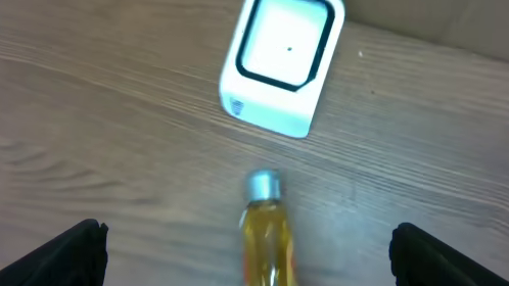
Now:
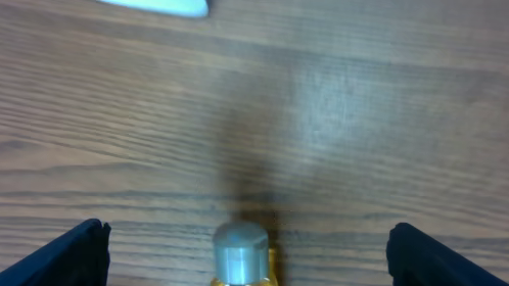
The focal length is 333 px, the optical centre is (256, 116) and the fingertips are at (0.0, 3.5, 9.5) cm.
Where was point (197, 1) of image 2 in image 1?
[304, 129]
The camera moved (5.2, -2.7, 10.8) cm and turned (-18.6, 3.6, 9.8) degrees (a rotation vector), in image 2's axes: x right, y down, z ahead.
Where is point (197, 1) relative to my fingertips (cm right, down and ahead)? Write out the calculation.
Match in image 1: (304, 129)
Lens distortion: small
Without the rotation = (304, 129) rotated by (18.6, -3.6, -9.8) degrees = (276, 12)
Parallax in x = 276 − 197 = 79 px
Pixels from centre = 276 − 256 = 20 px
Depth = (focal length × move right − pixels from centre × move ahead) / parallax = (333 × 5.2 − 20 × 10.8) / 79 = (1731.6 − 216) / 79 = 1515.6 / 79 = 19.2 cm
Right of the camera = (x − centre x) × depth / focal length = (197 − 256) × 19.2 / 333 = -3.4 cm
Down from the camera = (y − centre y) × depth / focal length = (1 − 116) × 19.2 / 333 = -6.6 cm
From the fingertips = (right, down, depth) − fingertips = (-3.4, -6.6, 19.2) − (0.0, 3.5, 9.5) = (-3.4, -10.1, 9.7) cm
If I closed now, would that point be between the fingertips? no
